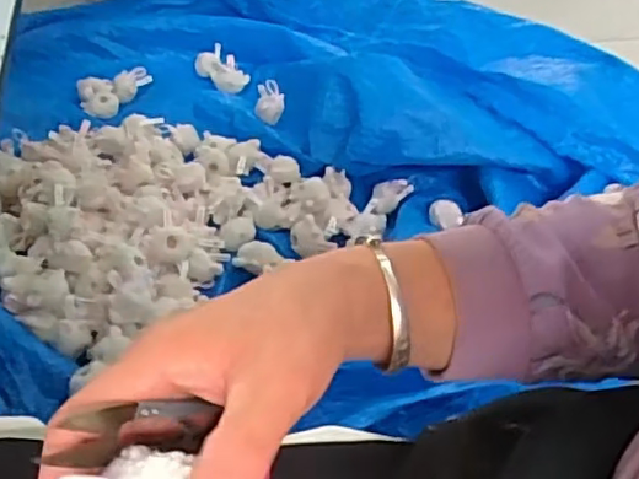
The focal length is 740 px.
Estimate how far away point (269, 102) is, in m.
1.293
